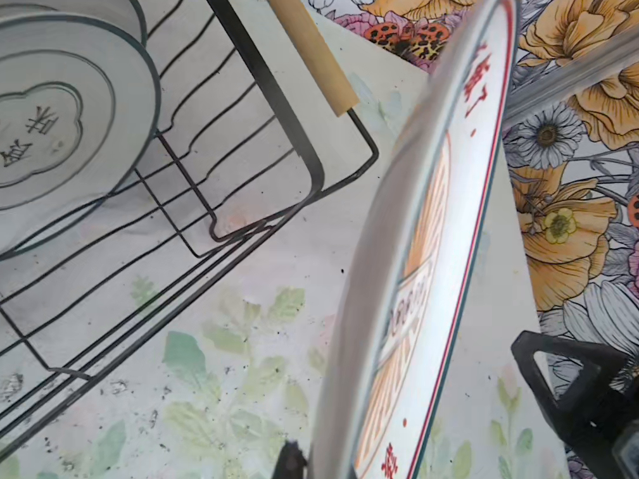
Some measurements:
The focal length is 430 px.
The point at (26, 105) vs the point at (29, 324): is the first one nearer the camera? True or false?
true

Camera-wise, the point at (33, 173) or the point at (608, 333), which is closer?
the point at (33, 173)

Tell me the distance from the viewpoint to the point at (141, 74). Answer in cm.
27.9 cm

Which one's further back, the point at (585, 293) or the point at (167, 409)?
the point at (585, 293)

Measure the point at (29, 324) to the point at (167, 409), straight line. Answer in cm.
12.0 cm

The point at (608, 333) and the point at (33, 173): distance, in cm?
82.1 cm

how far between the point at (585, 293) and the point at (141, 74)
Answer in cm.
77.2 cm

